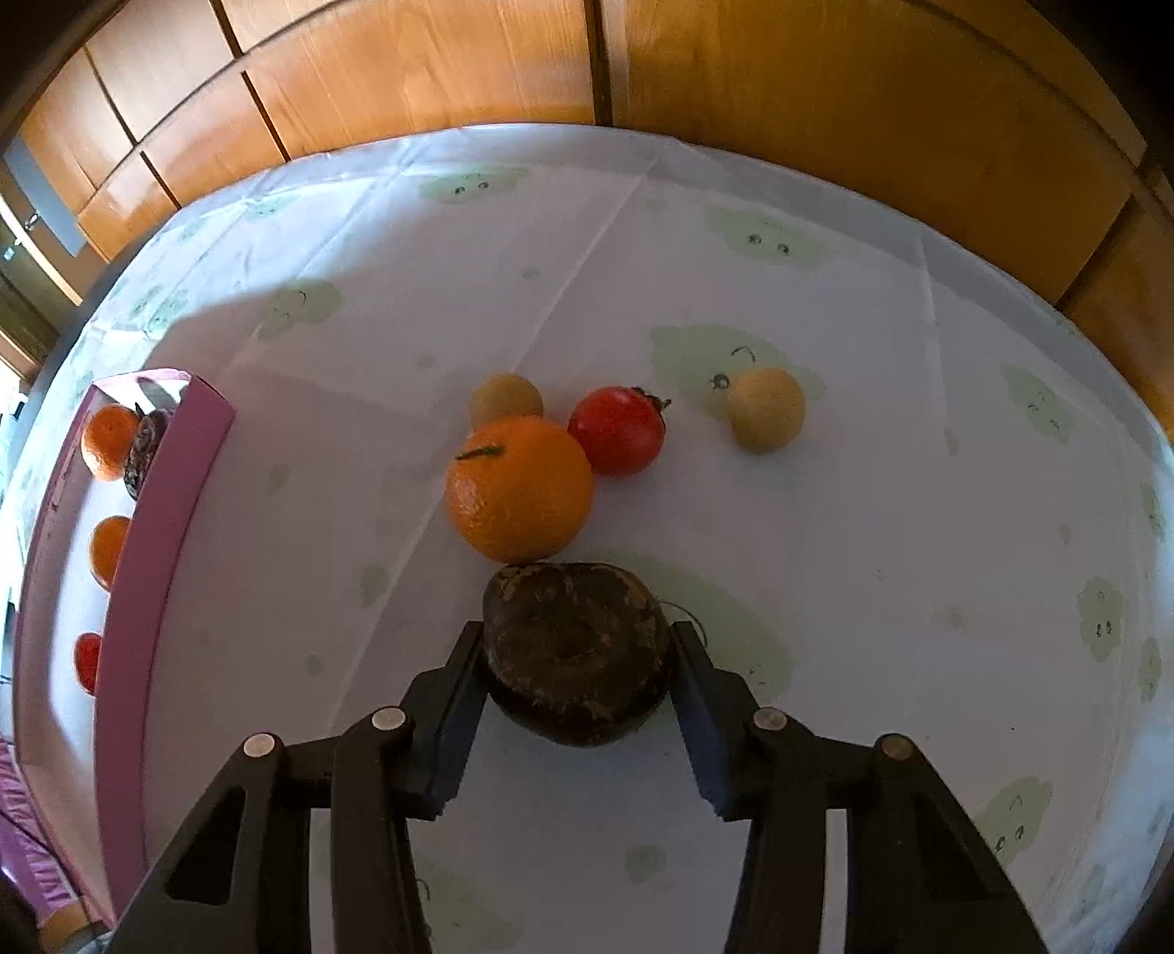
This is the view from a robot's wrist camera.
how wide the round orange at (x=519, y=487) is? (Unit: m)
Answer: Around 0.038 m across.
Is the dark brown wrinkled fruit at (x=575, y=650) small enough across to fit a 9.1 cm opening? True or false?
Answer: True
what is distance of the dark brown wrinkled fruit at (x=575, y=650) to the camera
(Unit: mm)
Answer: Around 96 mm.
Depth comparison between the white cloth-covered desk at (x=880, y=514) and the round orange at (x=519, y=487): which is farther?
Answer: The white cloth-covered desk sits farther back.
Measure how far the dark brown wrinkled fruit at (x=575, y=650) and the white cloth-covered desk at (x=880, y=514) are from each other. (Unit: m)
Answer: Best guess: 0.113 m.
